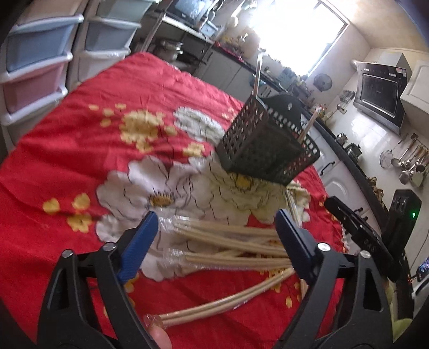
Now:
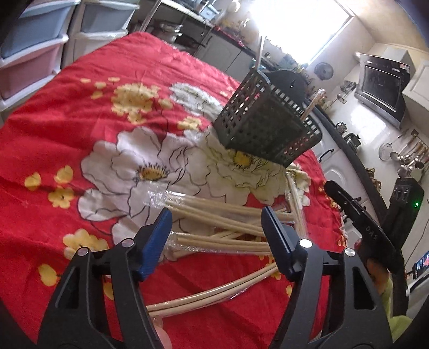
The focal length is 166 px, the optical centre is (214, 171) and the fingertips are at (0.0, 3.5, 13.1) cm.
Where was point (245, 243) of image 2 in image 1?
[246, 260]
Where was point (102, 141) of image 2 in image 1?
[114, 170]
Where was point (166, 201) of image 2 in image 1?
[174, 225]
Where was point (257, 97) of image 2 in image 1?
[256, 124]
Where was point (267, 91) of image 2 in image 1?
[265, 118]
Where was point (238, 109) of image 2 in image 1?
[238, 134]
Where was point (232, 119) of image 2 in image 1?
[232, 145]
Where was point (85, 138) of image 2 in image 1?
[99, 167]
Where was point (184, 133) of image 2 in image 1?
[188, 160]
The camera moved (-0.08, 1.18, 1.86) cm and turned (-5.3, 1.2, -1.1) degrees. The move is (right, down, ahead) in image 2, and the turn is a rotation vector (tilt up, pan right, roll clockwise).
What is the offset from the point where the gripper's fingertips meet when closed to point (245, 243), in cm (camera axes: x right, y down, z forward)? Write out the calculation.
In image 1: (246, 260)
Lens distortion: too large to triangulate
Depth by eye: about 15.5 cm
Right of the camera: about 3.2 cm
Down from the camera: about 7.3 cm
From the fingertips = (right, down, depth) - fingertips = (3.2, 7.3, 15.5) - (0.0, 3.5, 13.1) = (3.2, 3.8, 2.4) cm
Between the fingers? no
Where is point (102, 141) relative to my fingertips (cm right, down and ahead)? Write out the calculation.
In image 1: (114, 170)
Lens distortion: too large to triangulate
Depth by eye: about 12.2 cm
Right of the camera: about -10.0 cm
Down from the camera: about -2.7 cm
From the fingertips = (right, down, depth) - fingertips = (-10.0, -2.7, 12.2) - (0.0, 3.5, 13.1) = (-10.0, -6.2, -0.9) cm
Between the fingers? no
